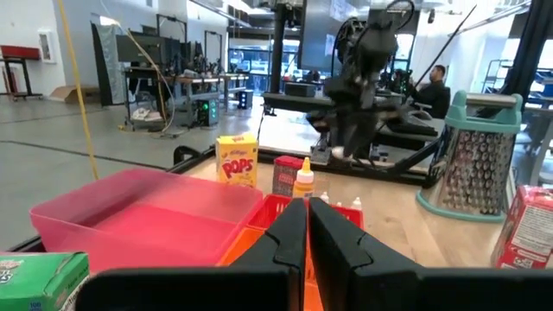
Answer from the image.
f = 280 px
In the pointing direction, the distance still to close between the jaws and the orange basket located at (x=275, y=202) is 0.305 m.
Seen from the wrist camera, the orange basket located at (x=275, y=202) is offset from the fingertips by 0.017 m to the left.
